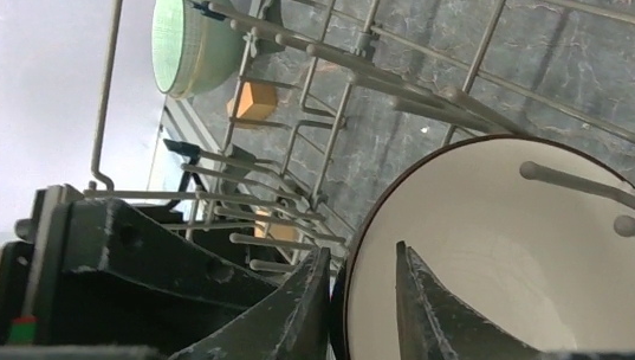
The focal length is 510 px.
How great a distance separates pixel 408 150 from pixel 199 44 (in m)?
0.232

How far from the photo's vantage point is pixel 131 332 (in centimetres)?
15.4

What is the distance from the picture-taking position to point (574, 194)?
0.171m

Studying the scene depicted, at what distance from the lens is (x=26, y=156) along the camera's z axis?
0.679m

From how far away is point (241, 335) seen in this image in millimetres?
84

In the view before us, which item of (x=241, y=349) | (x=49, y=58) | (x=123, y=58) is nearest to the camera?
(x=241, y=349)

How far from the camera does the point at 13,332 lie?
0.128m

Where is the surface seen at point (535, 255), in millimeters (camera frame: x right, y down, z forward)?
(78, 27, 175)

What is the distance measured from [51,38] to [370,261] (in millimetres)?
588

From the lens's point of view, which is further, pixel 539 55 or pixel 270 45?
pixel 270 45

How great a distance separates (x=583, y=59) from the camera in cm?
23.1

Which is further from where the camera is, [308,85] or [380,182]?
[308,85]

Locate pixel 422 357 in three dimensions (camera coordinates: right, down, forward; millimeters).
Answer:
(18, 31, 87)

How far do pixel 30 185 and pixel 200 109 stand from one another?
26.2 centimetres

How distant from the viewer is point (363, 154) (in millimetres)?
367

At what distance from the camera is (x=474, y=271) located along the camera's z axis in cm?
17.3

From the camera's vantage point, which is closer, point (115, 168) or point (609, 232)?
point (609, 232)

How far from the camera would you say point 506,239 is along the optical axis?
0.176 m

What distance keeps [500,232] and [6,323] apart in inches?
5.82

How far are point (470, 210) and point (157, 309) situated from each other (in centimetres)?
10.7

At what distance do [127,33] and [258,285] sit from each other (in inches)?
22.54

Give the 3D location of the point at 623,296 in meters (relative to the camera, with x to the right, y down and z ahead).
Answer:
(0.107, 0.040, 0.166)

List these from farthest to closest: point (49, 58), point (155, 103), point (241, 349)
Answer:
point (155, 103) → point (49, 58) → point (241, 349)
